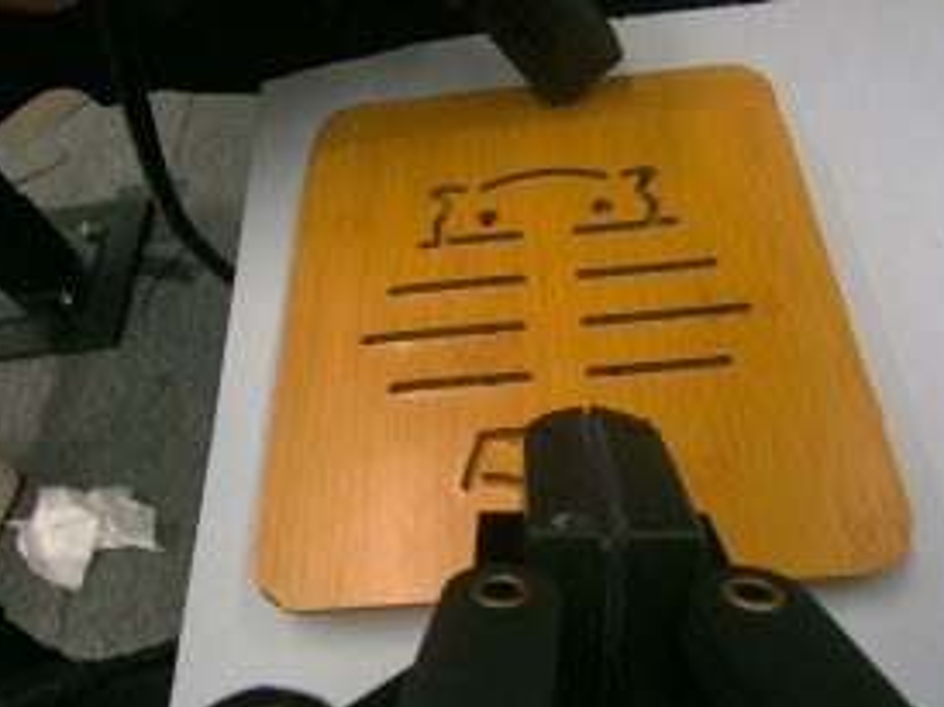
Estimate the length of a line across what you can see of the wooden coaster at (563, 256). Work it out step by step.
Actual span ≈ 14.0 cm
Edges: (279, 354), (843, 316)
Apparent span = √((843 − 279)² + (354 − 316)²) = 565 px
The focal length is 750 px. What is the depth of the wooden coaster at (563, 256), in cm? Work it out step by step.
Distance from the camera = focal length × actual span / apparent span = 750 × 14.0 / 565 = 18.6 cm
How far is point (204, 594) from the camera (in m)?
0.175
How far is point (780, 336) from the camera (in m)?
0.179
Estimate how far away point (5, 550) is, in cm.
95.4
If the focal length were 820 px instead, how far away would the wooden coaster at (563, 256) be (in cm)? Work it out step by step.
Distance from the camera = focal length × actual span / apparent span = 820 × 14.0 / 565 = 20.3 cm
